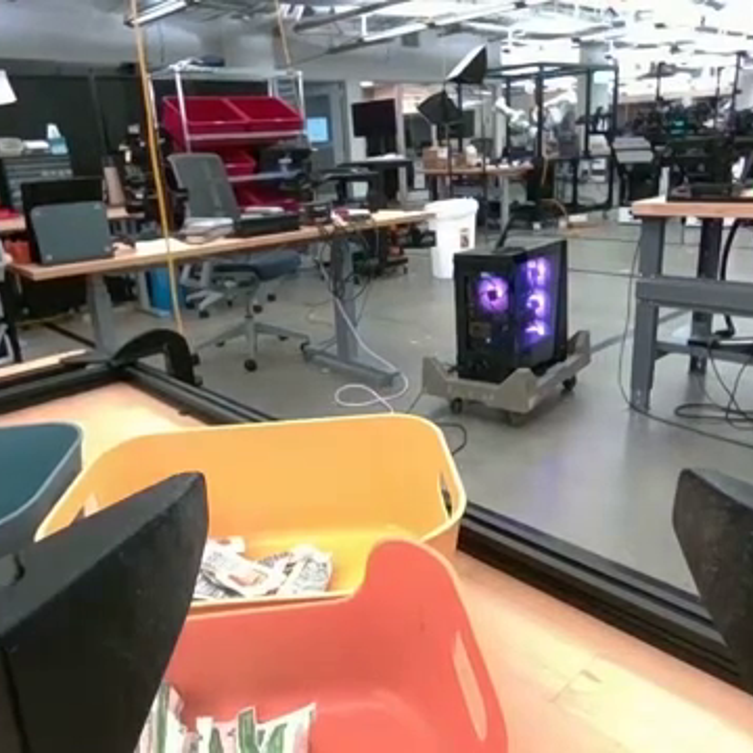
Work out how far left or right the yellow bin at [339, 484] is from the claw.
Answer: Left by 3.1 cm.
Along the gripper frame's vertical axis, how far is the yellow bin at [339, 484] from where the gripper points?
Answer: Down by 16.5 cm.
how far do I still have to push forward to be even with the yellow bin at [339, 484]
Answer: About 29.6 cm.
